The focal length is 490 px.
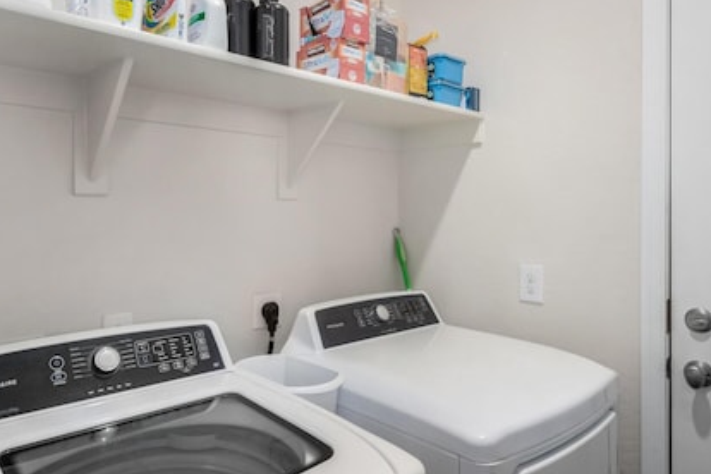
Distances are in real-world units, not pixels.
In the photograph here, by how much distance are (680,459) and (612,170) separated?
0.85 meters

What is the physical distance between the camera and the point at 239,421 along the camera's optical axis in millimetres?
989

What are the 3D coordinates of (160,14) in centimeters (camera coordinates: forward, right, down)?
(106, -45, -51)

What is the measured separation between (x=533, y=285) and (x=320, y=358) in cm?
84

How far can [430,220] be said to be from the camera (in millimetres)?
2057

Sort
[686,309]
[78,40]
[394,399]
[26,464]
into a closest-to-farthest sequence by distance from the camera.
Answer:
[26,464], [78,40], [394,399], [686,309]

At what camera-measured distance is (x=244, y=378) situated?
3.73ft

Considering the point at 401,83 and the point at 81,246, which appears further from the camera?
the point at 401,83

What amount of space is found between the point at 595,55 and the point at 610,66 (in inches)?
2.4

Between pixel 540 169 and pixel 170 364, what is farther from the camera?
pixel 540 169

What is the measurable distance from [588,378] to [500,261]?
0.64 metres

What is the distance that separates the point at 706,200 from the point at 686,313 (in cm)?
33

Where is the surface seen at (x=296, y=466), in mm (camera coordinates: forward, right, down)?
(827, -103, 379)

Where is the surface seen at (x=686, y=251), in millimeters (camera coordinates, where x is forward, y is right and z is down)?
(1524, 926, 36)

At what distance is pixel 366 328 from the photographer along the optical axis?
1576 millimetres

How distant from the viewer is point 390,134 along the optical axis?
2.10 meters

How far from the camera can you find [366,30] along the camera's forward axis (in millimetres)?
1440

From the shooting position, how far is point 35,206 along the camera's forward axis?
1.12 metres

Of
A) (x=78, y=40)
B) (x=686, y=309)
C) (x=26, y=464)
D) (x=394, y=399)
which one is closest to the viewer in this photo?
(x=26, y=464)

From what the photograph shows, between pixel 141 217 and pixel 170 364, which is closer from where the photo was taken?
pixel 170 364

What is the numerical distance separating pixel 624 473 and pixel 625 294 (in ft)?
1.78

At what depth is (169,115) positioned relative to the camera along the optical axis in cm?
135

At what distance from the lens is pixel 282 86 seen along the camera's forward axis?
133 centimetres
